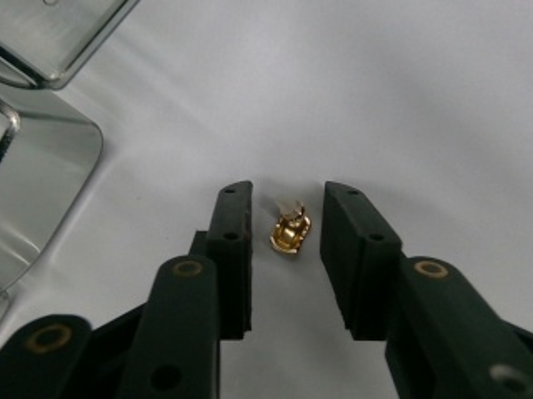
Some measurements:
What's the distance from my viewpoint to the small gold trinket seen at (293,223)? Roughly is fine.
Roughly 11 centimeters.

